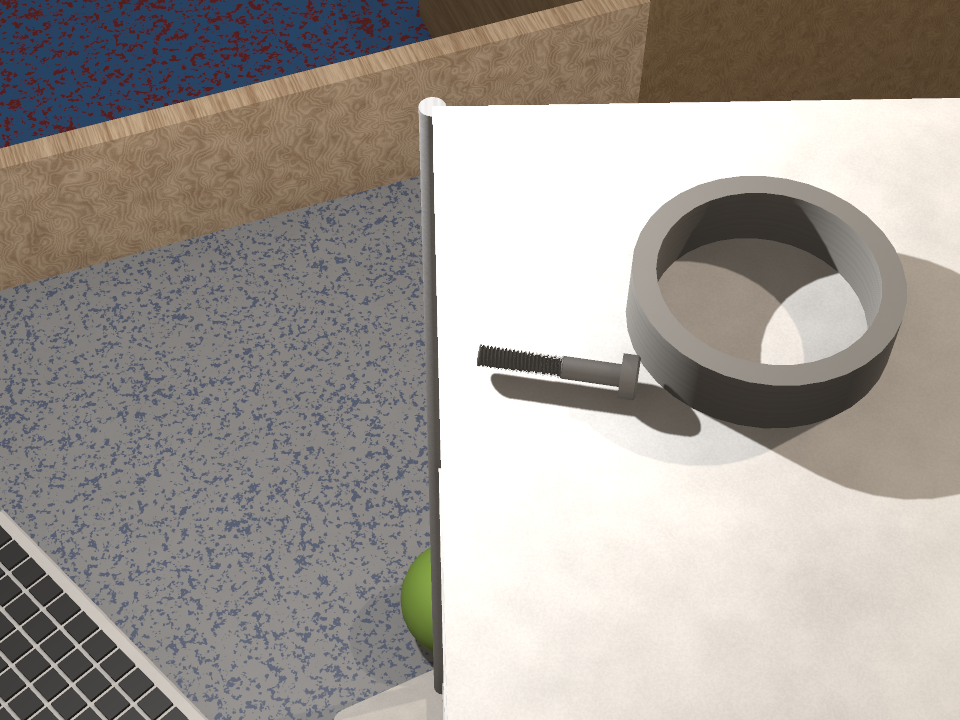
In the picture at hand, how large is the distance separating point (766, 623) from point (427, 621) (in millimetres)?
529

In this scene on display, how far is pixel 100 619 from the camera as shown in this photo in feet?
3.418

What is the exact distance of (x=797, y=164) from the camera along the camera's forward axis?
23.84 inches

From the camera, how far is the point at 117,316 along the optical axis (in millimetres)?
1212

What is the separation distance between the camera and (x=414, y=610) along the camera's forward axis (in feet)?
3.287

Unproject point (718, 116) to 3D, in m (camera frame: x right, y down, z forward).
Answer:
(0.092, -0.094, 0.621)

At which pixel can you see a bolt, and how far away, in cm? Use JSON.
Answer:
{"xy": [567, 368], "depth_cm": 53.3}

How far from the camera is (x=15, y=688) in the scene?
100.9cm

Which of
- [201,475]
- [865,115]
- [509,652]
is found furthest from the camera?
[201,475]

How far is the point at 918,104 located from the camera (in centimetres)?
62.6

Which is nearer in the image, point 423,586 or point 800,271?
point 800,271

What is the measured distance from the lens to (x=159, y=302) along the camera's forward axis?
122.1 centimetres

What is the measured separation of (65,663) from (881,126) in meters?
0.645

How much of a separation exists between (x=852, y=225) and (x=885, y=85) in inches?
66.33

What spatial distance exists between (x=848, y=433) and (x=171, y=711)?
0.598 metres

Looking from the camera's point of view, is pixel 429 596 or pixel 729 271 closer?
pixel 729 271

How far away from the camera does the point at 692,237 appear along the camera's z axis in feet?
1.878

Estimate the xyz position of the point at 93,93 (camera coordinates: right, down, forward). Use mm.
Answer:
(-607, -419, 2515)
